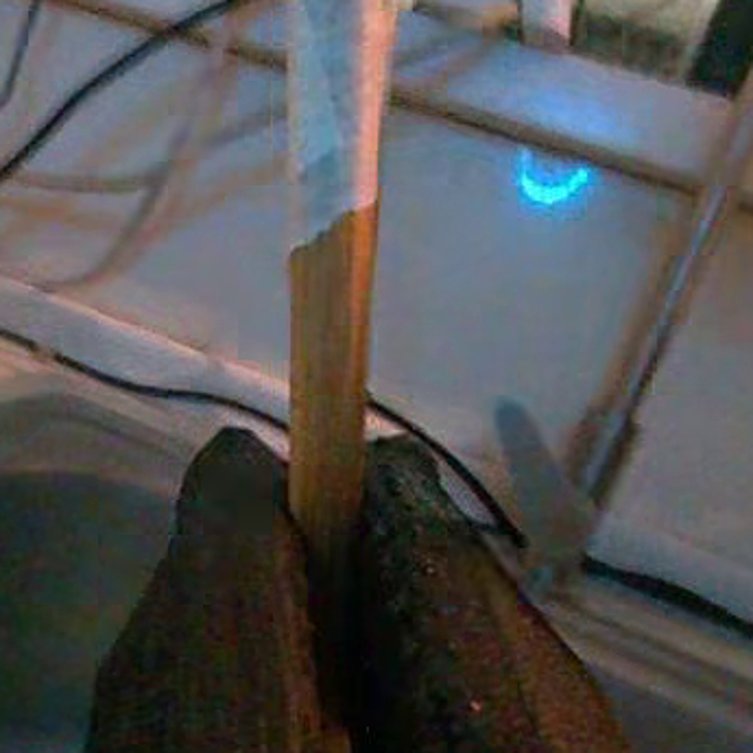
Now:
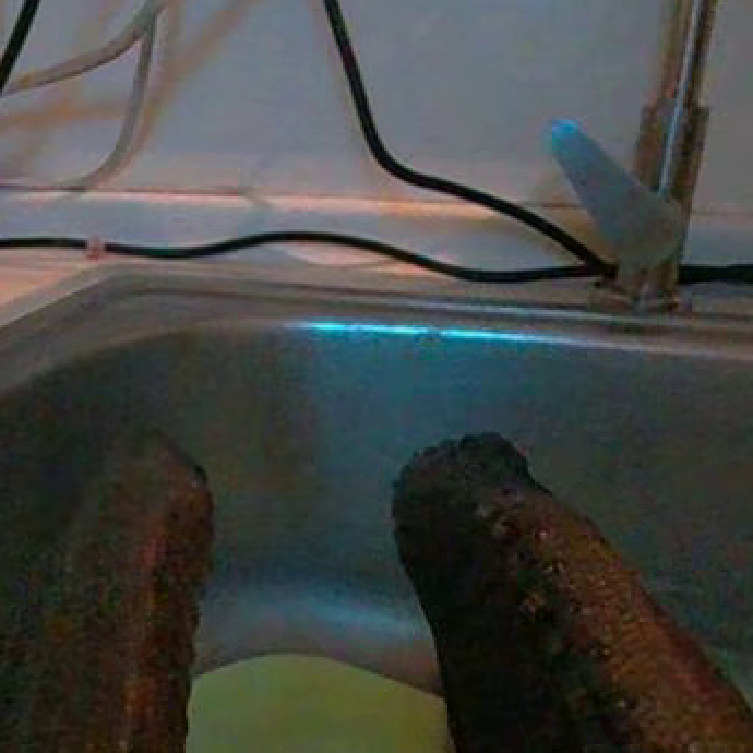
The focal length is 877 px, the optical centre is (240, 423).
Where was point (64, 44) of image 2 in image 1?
[73, 160]
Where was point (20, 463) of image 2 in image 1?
out of view
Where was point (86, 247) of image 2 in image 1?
[35, 349]
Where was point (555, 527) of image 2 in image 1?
on the gripper
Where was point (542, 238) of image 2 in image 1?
[465, 488]
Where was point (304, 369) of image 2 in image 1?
hidden
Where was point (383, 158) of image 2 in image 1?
hidden
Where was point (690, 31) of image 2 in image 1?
[644, 355]
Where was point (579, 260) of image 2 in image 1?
[493, 519]
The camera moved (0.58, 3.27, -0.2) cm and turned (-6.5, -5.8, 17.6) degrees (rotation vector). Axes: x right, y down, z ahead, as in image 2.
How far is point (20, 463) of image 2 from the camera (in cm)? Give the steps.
Same point in image 1: out of view, so can't triangulate
Estimated depth ≈ 33.4 cm
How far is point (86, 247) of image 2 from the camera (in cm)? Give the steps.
Same point in image 1: (35, 349)
Lens distortion: small
Corrected for the turn = (35, 349) rotated by (6.5, 5.8, -17.6) degrees = (96, 303)
Disparity in y = 303 - 247 = 56 px
Pixels from centre = 303 - 423 = -120 px
Depth = (focal length × move down - pixels from centre × move ahead) / disparity = (877 × 3.27 - (-120) × (-0.2)) / 56 = (2867.79 - 24) / 56 = 2843.79 / 56 = 50.8 cm
